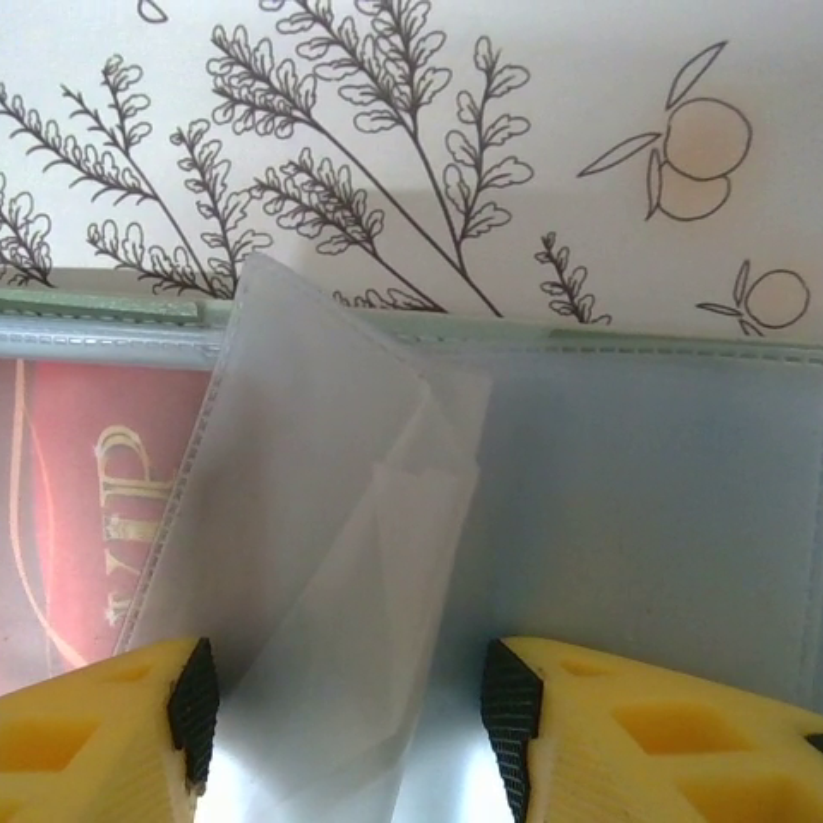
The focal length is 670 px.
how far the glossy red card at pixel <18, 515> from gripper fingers 5.4 cm.
